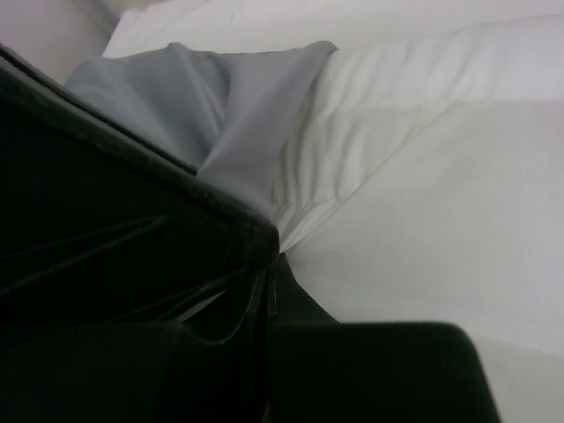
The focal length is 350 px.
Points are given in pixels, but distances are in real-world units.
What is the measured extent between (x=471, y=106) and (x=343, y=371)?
0.316 metres

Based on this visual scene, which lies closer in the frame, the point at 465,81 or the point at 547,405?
the point at 547,405

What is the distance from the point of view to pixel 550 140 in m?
0.255

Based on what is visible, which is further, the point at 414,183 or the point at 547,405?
the point at 414,183

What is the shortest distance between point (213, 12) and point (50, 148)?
548 millimetres

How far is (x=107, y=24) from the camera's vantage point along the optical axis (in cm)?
72.3

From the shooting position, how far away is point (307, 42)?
1.330ft

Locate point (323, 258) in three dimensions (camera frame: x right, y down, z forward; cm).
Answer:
(3.4, 3.8, 29.5)

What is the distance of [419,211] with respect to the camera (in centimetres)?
27.8

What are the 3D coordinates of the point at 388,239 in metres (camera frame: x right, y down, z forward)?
(0.084, 0.020, 0.280)

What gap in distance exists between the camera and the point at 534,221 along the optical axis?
0.797ft

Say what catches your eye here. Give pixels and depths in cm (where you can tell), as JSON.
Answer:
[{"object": "pillow", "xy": [423, 159], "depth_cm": 29.0}, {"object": "grey pillowcase", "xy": [220, 115]}]

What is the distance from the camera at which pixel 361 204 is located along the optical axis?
0.975 feet

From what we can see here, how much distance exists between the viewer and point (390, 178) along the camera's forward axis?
29.5cm

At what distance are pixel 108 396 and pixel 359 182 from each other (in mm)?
289

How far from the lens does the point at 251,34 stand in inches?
18.06

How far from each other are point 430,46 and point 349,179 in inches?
5.85

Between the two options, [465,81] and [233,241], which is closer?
[233,241]
